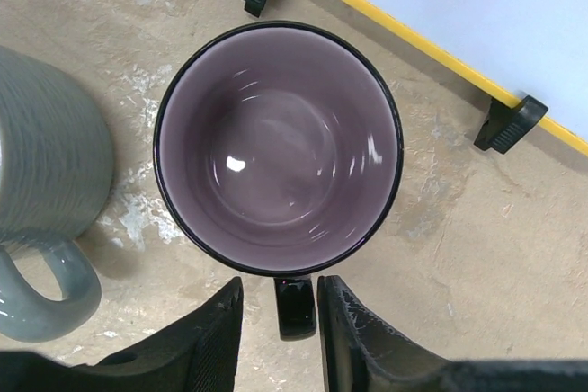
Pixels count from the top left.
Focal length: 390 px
Prompt: Reading the picture downward from its upper edge, which comes last, the mug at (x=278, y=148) or the handle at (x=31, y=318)?
Response: the handle

Prompt: If the gripper were directly over the handle but should be over the mug, which way should it shift to correct the error, right or left?
Response: right

Prompt: Which side edge, left or right, could the handle reach with the shorter sideways trip?
Response: left

Prompt: Moving your eyes upward from the bottom of the picture, which do you hit first: the mug or the handle?
Response: the handle

